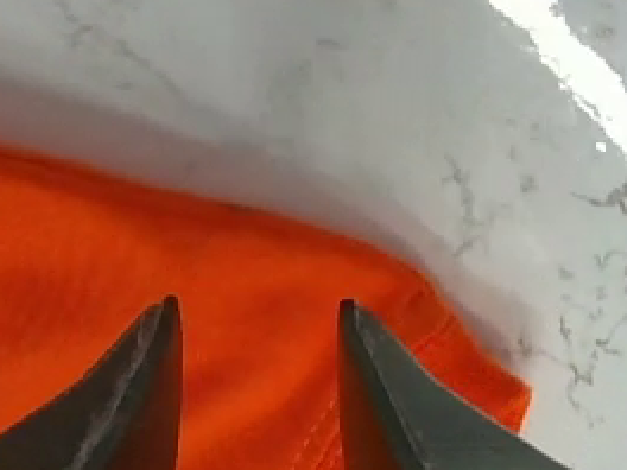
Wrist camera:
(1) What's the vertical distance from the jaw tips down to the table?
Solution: Around 3.1 cm
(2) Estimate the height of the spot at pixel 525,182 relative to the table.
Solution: Around 0.0 cm
